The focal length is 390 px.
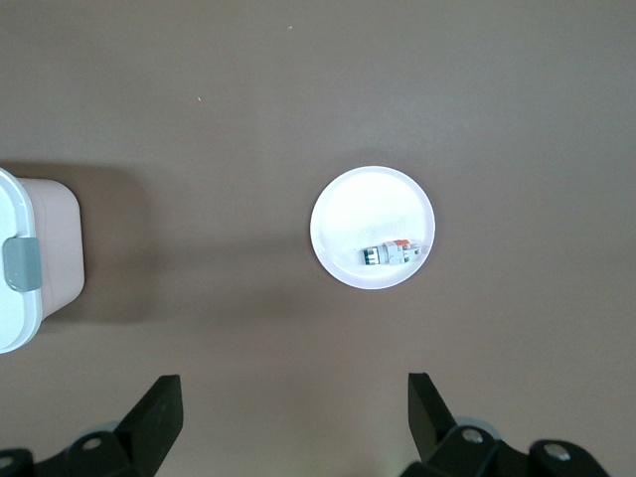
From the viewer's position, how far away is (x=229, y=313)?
0.619 metres

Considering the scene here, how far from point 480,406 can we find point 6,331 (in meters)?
0.692

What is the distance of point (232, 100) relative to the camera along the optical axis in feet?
1.857

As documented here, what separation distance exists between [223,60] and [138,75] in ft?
0.421

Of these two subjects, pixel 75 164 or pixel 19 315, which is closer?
pixel 19 315

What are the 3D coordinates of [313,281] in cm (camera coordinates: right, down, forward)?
(-1.1, 6.6, 60.7)

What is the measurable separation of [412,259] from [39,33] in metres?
0.643

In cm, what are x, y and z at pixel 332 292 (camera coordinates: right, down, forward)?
(1.9, 8.3, 60.9)

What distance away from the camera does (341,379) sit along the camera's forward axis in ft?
2.072

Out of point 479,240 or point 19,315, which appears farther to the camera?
point 479,240

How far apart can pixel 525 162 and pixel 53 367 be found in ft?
2.719

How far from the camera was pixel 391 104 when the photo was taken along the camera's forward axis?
0.562 metres

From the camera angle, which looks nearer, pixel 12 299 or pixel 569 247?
pixel 12 299

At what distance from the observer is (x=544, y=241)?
0.587 meters

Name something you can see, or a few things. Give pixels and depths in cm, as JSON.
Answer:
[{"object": "white box", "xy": [25, 257], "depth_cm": 45.1}, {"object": "green cap", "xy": [370, 256], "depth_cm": 57.0}, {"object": "pink plate", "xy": [358, 214], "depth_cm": 58.5}]

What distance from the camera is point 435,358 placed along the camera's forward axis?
24.48 inches

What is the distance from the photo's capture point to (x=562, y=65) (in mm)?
547

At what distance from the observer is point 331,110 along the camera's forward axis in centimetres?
56.5
